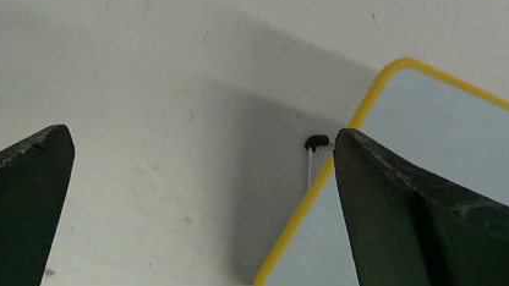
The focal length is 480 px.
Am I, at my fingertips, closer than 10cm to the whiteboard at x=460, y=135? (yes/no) No.
